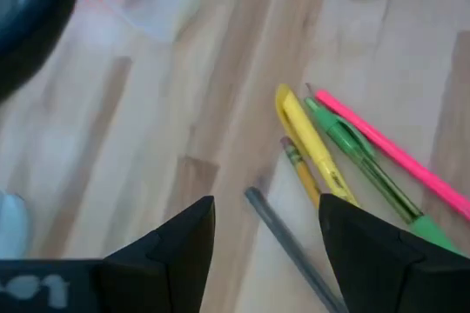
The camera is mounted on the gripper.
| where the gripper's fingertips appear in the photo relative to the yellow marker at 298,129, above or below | Below |
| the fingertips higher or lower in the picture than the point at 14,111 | Lower |
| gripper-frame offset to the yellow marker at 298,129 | Right: 2.5 cm / up: 1.1 cm / forward: 8.3 cm |
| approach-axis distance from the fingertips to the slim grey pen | 7.8 cm |
